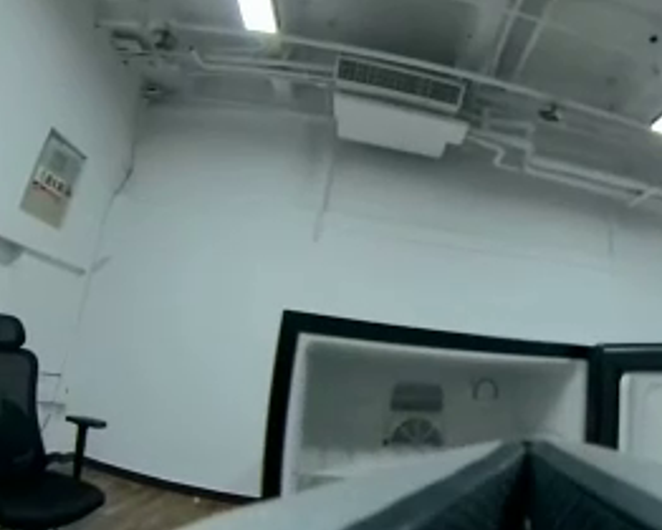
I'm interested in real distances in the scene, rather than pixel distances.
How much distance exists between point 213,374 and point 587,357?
2909mm

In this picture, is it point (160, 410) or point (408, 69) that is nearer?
point (408, 69)

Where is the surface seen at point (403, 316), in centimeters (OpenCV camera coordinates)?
(52.7, 39.7, 289.6)

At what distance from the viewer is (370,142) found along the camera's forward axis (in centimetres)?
310.0

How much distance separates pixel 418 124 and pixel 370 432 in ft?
8.230

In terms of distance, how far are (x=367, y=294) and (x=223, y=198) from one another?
4.641 ft

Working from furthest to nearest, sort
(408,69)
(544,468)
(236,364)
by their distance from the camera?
(236,364) > (408,69) > (544,468)

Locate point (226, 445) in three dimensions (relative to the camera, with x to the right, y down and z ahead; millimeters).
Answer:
(-835, 1298, 2869)

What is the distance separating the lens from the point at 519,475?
3.50 inches

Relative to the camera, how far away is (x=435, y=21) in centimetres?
239.1

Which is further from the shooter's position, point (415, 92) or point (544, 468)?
point (415, 92)

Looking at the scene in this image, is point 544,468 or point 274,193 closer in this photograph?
point 544,468

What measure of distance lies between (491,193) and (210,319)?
2.462 m

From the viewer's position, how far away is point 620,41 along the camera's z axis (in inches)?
76.82

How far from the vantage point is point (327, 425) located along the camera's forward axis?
627 mm

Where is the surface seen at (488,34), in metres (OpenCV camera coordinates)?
(0.967, -1.645, 2.264)

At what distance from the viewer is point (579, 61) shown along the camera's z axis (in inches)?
89.75

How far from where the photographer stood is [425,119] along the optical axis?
261.2cm

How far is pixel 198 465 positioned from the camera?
2863mm

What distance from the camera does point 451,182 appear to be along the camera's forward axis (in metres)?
3.081

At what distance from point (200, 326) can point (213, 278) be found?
0.369 meters

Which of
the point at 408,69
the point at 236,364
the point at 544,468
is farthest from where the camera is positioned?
the point at 236,364

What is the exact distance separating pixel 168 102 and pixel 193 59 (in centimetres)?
73.8
